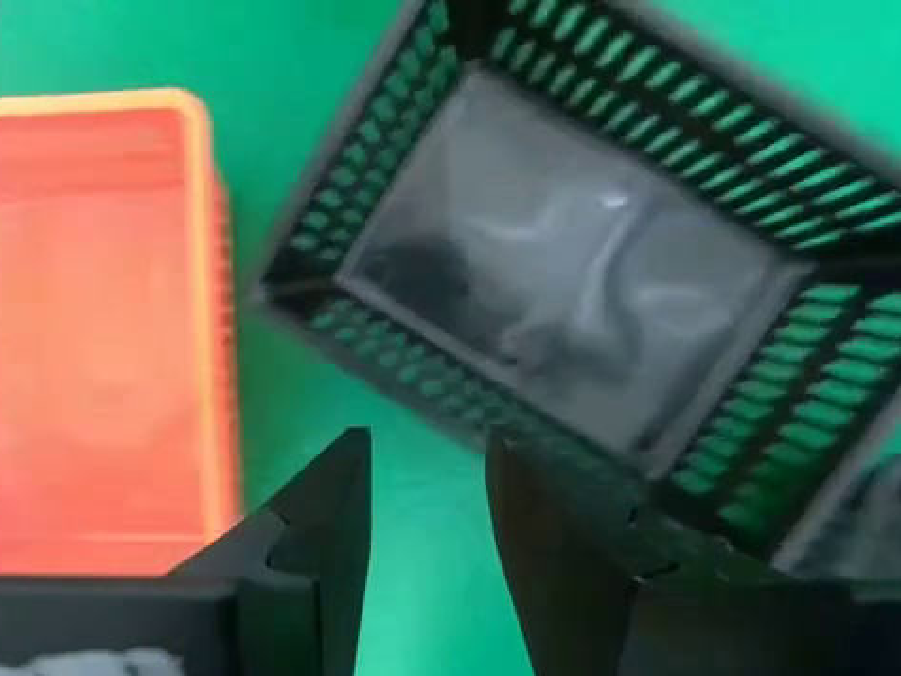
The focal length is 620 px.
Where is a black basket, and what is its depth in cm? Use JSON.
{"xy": [741, 426], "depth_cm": 19.4}
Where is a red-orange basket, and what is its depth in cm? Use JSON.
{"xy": [0, 226], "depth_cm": 22.4}
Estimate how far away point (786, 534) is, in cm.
16.0
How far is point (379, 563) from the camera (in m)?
0.224
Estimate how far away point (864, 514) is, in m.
0.196
